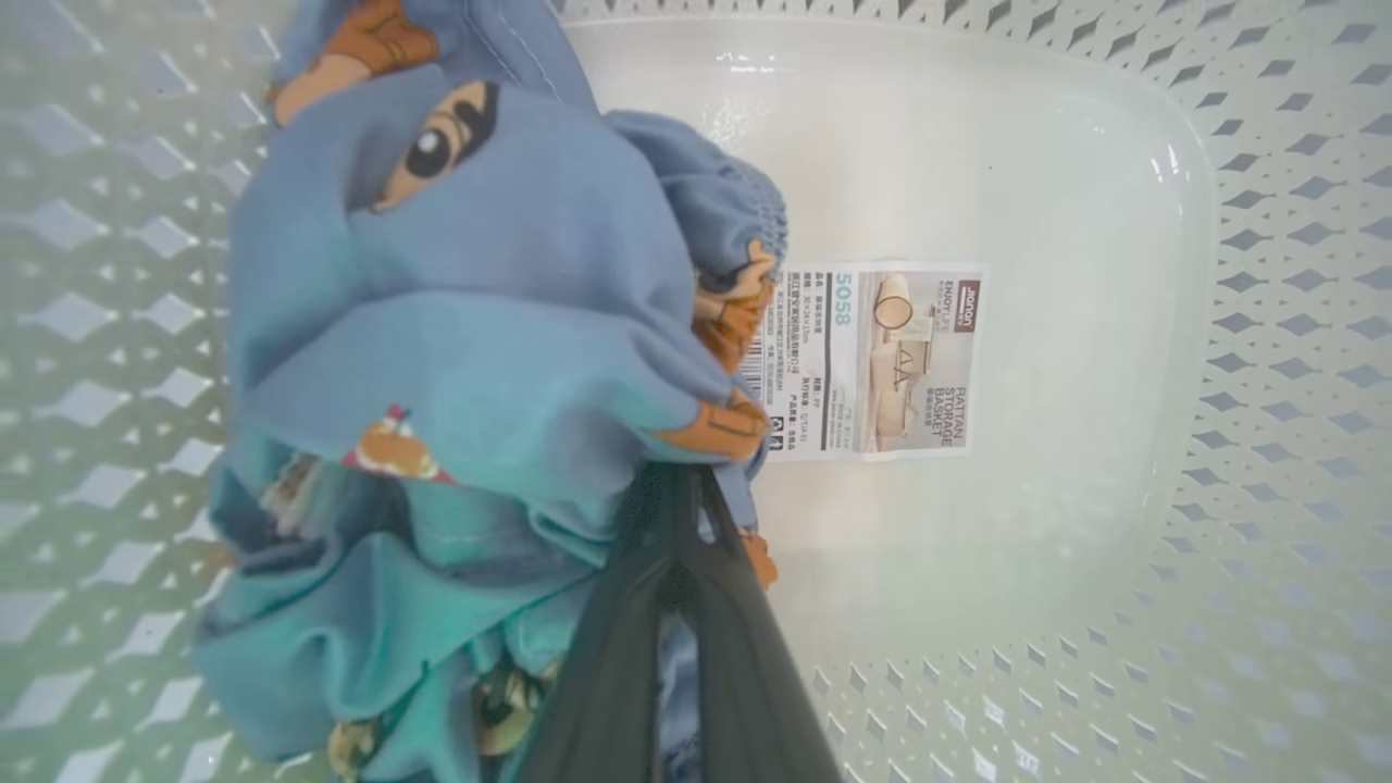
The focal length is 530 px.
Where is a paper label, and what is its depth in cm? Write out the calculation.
Position in the image: (857, 368)
Opposite edges: (864, 263), (864, 459)
Size in pixels = 459 − 263 = 196 px
True size ≈ 5.7 cm
Distance = focal length × true size / size in pixels = 530 × 5.7 / 196 = 15.4 cm
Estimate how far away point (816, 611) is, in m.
0.164
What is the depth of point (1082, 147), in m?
0.144
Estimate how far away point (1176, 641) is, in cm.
14.7
